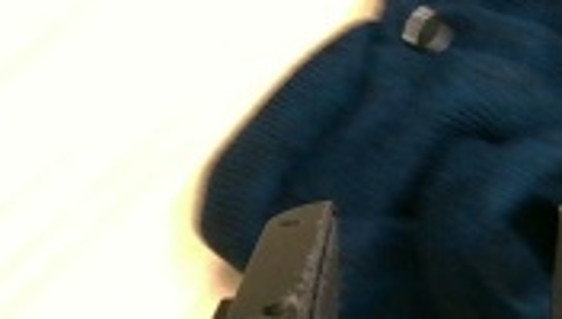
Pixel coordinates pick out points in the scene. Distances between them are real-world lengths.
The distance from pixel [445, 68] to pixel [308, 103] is 0.04 m.
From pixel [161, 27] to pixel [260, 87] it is 0.04 m.
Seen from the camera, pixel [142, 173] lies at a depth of 0.21 m.
